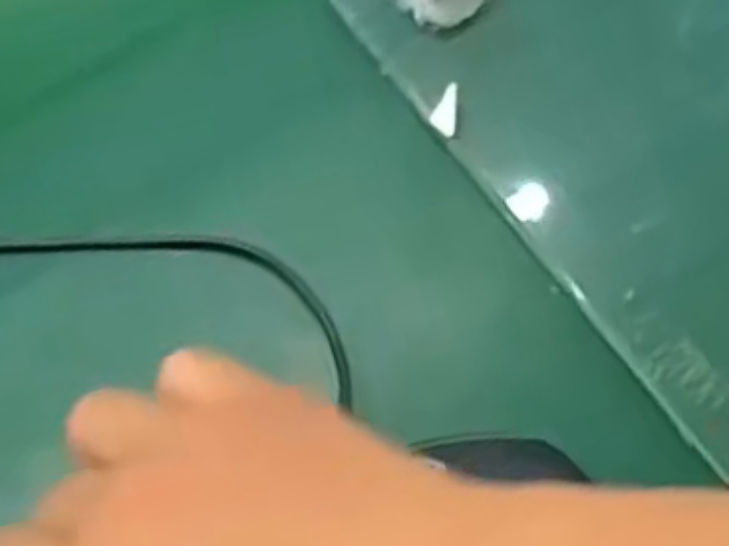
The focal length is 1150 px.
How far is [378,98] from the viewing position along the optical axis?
0.382m

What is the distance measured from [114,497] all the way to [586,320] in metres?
0.157

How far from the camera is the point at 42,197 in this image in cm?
37.2

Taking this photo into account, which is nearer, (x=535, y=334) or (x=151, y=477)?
(x=151, y=477)

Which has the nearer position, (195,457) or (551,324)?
(195,457)

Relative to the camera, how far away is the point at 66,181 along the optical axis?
1.221 feet

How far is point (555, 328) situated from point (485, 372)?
0.025m

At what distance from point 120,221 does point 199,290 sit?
0.033 metres

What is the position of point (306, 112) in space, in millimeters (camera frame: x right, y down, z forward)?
(-19, -53, 384)

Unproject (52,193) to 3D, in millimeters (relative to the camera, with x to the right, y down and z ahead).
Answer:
(-97, -24, 372)

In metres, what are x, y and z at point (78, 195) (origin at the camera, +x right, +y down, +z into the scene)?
(-0.089, -0.024, 0.372)

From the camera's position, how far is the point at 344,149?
1.245ft

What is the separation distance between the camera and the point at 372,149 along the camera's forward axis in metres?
0.378

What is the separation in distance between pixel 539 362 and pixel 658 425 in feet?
0.135

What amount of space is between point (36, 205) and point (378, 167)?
0.353 ft

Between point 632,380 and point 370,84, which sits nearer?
point 632,380

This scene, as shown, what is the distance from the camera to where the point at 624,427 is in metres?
0.329

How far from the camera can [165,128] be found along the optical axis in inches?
14.97

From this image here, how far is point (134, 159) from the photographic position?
0.376 meters

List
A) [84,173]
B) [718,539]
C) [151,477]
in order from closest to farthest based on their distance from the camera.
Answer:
[718,539], [151,477], [84,173]

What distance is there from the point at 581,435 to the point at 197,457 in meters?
0.126

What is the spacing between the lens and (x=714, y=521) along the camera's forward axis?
0.225 m

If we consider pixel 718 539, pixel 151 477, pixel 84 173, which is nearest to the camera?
pixel 718 539
